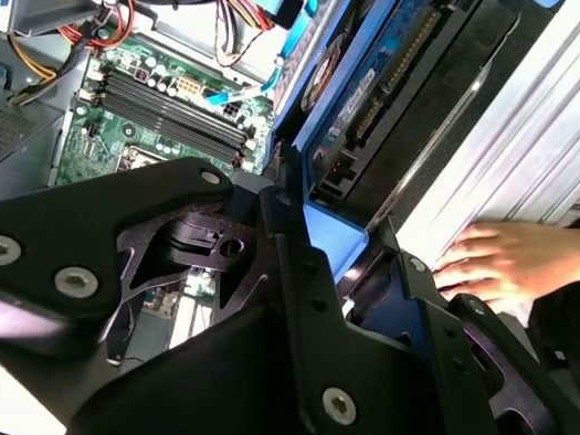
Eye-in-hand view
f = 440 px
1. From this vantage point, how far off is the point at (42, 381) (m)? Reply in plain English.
Roughly 0.063 m from the viewpoint.
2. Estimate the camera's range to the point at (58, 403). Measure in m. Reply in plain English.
Roughly 0.061 m from the viewpoint.
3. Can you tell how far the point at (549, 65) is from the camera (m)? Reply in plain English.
That's 0.404 m.
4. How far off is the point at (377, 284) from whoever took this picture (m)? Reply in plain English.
Close to 0.127 m.
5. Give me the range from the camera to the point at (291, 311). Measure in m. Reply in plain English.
About 0.078 m from the camera.
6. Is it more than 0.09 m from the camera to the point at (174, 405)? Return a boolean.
False
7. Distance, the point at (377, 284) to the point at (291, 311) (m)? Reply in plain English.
I get 0.055 m.
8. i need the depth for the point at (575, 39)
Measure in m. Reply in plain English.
Roughly 0.393 m from the viewpoint.
